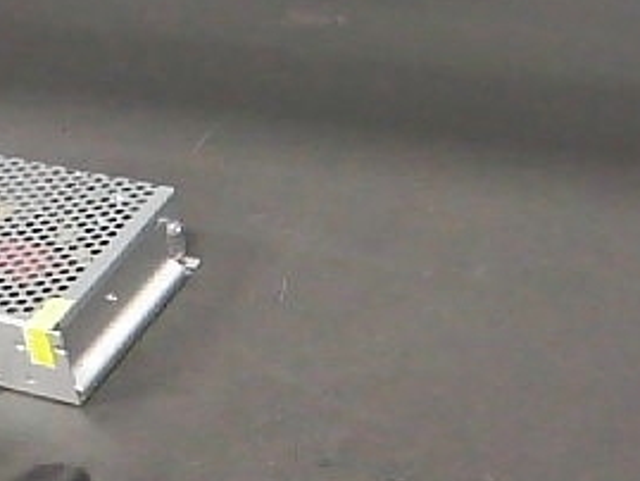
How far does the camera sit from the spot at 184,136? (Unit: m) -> The spot at 184,136 sits about 0.643 m away.
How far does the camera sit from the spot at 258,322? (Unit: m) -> The spot at 258,322 sits about 0.512 m away.
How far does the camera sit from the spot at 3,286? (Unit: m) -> The spot at 3,286 sits about 0.482 m away.
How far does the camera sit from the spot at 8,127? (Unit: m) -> The spot at 8,127 sits about 0.661 m away.
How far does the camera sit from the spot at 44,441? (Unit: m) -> The spot at 44,441 sits about 0.465 m away.
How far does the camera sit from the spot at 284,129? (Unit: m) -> The spot at 284,129 sits about 0.641 m away.
